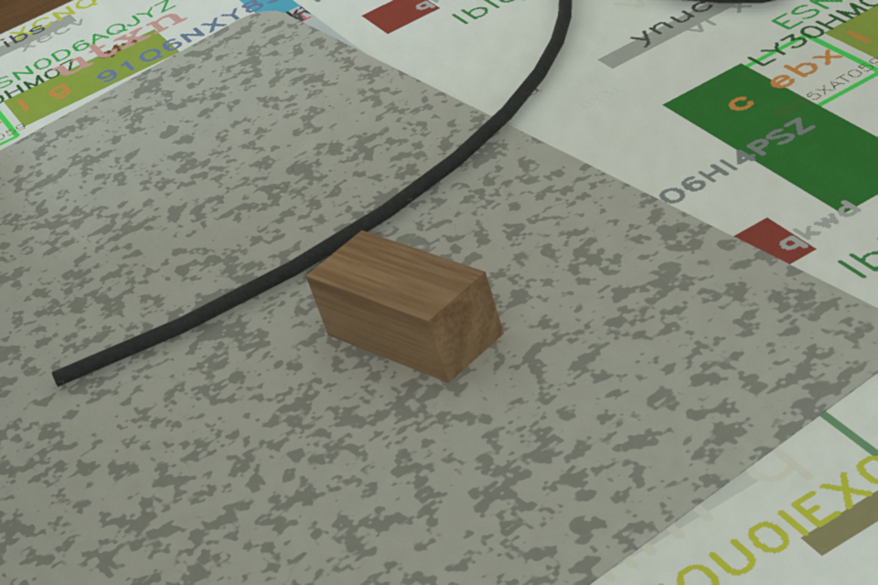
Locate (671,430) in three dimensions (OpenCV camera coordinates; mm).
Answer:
(62, 37, 491)

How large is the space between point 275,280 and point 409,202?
0.054 m

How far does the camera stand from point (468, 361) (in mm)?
535

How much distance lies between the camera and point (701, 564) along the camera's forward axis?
44.9 cm

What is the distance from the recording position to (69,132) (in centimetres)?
72.2

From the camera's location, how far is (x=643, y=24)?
2.206 feet

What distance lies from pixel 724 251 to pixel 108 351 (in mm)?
195

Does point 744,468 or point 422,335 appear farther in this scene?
point 422,335

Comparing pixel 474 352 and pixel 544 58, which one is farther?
pixel 544 58

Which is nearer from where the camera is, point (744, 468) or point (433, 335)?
point (744, 468)

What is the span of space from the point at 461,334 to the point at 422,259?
28 millimetres

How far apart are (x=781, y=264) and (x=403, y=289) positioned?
11.0 cm

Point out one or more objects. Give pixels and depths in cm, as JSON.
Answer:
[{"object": "block", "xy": [406, 304], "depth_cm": 52.8}]

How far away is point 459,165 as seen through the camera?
0.624m

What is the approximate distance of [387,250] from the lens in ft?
1.813

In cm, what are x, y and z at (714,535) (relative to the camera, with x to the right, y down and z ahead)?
(6.8, 6.0, 45.6)

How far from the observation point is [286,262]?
1.956ft

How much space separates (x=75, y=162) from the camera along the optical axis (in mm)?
700
